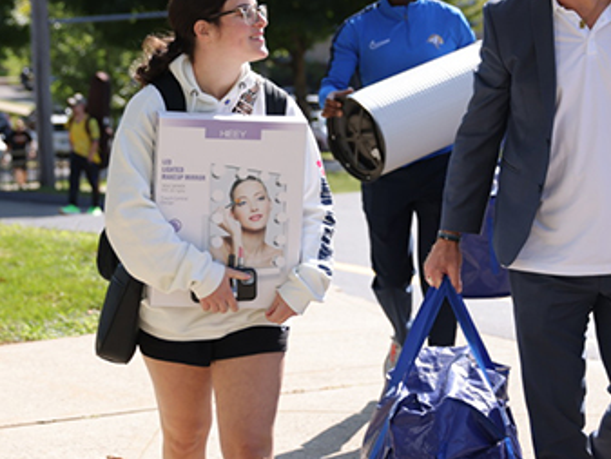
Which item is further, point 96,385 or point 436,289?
point 96,385

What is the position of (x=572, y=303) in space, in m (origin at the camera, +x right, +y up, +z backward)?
(0.72, -0.20, -3.57)

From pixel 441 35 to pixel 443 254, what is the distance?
6.42 feet

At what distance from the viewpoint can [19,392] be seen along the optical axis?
6.28 meters

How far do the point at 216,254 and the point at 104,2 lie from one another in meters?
26.8

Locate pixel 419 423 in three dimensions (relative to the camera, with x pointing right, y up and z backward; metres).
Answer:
(0.31, -0.52, -3.55)

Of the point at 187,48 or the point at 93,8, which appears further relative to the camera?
the point at 93,8

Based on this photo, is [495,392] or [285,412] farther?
[285,412]

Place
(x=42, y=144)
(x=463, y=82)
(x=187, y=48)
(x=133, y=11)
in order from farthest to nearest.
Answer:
1. (x=133, y=11)
2. (x=42, y=144)
3. (x=463, y=82)
4. (x=187, y=48)

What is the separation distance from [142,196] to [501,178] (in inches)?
39.6

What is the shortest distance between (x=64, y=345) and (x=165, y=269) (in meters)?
4.21

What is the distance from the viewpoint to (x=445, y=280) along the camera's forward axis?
12.6ft

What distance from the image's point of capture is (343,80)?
5.49 meters

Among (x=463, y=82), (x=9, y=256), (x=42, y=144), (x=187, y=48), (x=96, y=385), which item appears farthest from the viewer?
(x=42, y=144)

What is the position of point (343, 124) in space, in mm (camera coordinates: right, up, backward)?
(149, 412, -5152)

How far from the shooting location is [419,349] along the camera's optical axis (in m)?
3.74

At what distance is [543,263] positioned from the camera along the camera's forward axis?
357 centimetres

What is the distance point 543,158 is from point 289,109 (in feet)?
2.28

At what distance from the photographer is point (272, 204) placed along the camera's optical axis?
11.1ft

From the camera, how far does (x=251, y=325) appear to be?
346cm

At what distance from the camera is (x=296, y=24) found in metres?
27.3

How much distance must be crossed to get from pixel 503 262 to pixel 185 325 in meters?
0.88

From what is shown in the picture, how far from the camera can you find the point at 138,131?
3368mm
